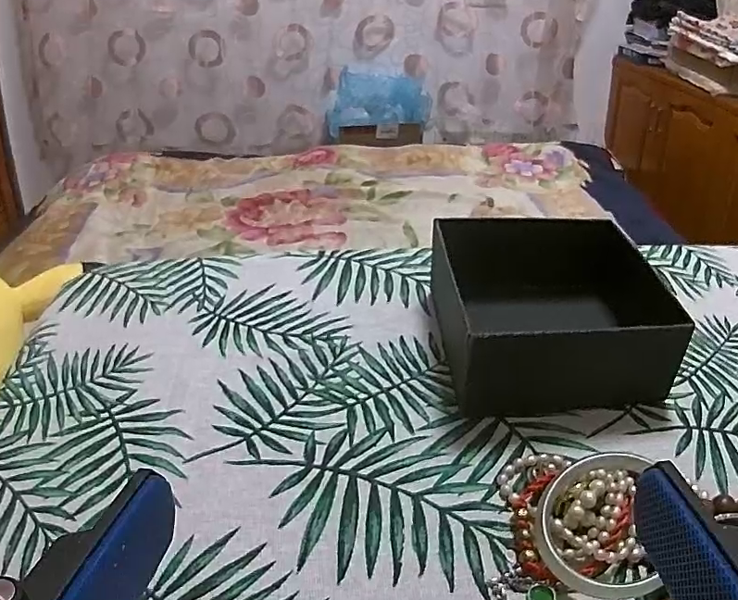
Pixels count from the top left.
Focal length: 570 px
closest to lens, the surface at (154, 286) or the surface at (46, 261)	the surface at (154, 286)
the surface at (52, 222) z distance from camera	1.102 m
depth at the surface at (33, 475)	0.259 m
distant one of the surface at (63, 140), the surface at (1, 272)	the surface at (63, 140)
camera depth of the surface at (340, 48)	2.001 m
